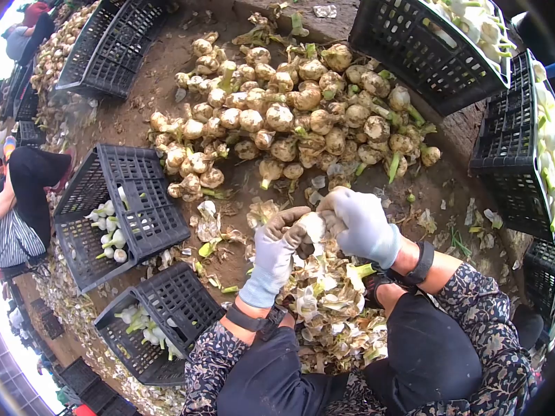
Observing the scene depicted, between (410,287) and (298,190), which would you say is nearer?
(410,287)

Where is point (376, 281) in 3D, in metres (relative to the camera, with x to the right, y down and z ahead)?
(0.231, 0.171, 0.442)

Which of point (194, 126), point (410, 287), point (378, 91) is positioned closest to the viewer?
point (410, 287)

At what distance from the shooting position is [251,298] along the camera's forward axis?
30.1 cm

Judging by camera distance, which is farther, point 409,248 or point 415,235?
point 415,235

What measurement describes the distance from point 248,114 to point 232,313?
372 millimetres

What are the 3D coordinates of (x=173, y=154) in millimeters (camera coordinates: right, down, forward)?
(-259, -134, 476)

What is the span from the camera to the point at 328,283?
462 mm

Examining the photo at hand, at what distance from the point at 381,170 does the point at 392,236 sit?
0.951 ft

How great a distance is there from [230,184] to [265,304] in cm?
34.0

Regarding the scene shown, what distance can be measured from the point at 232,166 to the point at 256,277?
32.9 cm

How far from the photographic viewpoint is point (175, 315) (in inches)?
17.33

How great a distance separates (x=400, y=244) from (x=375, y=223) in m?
0.05

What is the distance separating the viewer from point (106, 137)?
2.001 feet

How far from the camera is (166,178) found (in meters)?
0.57

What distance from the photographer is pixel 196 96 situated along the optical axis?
51.9cm

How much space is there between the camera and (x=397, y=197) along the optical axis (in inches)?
19.70

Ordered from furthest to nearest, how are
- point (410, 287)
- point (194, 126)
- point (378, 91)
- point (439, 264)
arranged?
point (194, 126) > point (378, 91) > point (410, 287) > point (439, 264)

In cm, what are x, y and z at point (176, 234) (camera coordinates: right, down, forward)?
(-26.1, 6.9, 51.0)

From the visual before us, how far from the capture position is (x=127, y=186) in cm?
41.1

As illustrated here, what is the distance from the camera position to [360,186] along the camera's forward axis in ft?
1.68

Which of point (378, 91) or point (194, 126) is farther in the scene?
point (194, 126)

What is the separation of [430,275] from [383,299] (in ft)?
0.67
